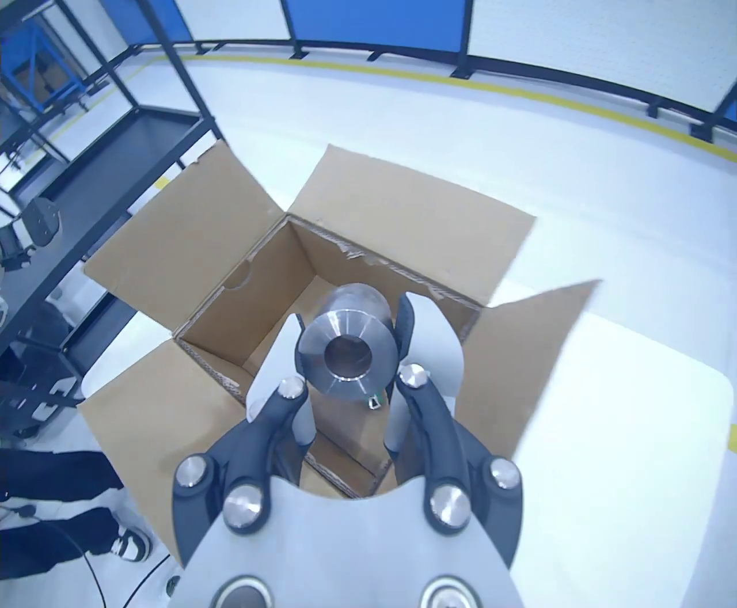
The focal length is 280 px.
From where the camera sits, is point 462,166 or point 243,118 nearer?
point 462,166

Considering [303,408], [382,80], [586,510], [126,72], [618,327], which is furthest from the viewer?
[126,72]

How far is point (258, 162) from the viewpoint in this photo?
5.777ft

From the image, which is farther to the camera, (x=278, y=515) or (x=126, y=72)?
(x=126, y=72)

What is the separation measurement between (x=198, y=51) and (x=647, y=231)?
4230mm

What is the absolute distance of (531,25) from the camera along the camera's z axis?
4.905 feet

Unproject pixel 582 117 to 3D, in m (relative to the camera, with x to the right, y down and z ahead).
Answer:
(1.323, -1.098, 1.543)

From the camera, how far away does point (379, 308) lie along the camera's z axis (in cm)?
11.2

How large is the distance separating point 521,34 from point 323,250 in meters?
2.204

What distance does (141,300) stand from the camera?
12.68 inches

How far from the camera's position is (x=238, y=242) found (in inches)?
14.79

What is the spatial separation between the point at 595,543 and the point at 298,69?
310.9cm

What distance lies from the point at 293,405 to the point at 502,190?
5.395 feet

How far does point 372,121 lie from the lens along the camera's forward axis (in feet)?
5.940

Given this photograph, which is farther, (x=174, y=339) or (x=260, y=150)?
(x=260, y=150)

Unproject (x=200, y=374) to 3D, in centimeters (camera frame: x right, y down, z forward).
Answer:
(-18.1, 8.3, 30.7)

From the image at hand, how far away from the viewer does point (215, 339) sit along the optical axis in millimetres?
404

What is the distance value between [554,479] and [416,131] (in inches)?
73.96

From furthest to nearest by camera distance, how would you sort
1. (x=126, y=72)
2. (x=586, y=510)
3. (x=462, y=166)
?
1. (x=126, y=72)
2. (x=462, y=166)
3. (x=586, y=510)

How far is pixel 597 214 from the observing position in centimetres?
125.8

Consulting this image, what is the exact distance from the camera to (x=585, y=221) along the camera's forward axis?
1.251 meters

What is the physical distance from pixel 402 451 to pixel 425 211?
0.309 metres

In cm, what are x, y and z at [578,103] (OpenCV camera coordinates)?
(134.7, -122.6, 159.2)
